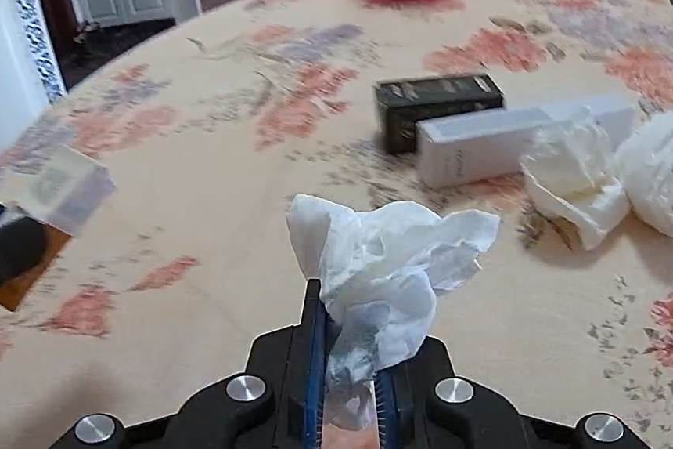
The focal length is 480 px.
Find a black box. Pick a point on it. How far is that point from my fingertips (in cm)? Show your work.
Where the fingertips would meet: at (349, 312), depth ≈ 12.9 cm
Black box: at (436, 108), depth ≈ 31.0 cm
Ahead = object depth − fingertip depth = 31.0 − 12.9 = 18.1 cm
Right of the fingertips ≈ 5.8 cm
Down from the fingertips ≈ -8.2 cm
Distance = √(ahead² + right² + down²) = √(18.1² + 5.8² + (-8.2)²) = 20.7 cm
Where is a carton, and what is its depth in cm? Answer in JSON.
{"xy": [68, 190], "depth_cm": 15.9}
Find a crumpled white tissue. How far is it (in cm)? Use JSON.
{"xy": [389, 265], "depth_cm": 10.5}
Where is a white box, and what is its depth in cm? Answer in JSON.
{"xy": [498, 139], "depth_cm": 28.3}
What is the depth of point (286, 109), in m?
0.39
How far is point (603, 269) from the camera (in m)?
0.23
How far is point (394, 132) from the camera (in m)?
0.32
